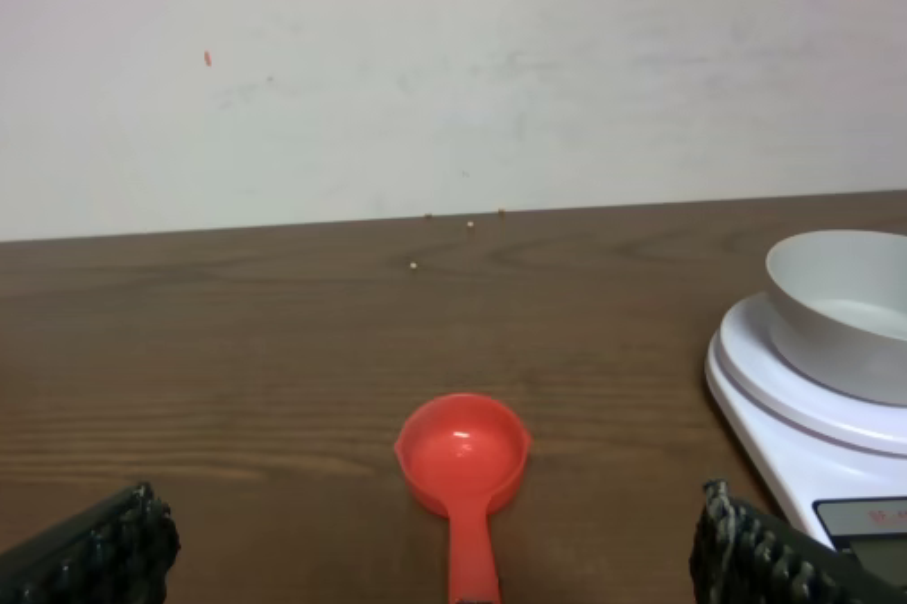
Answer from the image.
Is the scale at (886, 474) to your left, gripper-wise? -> No
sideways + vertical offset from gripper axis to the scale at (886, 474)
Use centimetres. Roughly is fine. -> 21 to the right, then 11 down
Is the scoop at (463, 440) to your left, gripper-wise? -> No
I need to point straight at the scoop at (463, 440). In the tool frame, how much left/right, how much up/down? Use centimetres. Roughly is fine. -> 1 to the right, then 12 down
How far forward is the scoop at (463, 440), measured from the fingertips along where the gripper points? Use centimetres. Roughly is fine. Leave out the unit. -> 18
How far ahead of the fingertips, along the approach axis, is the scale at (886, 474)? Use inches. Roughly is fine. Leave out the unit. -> 5
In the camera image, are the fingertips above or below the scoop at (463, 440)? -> Below
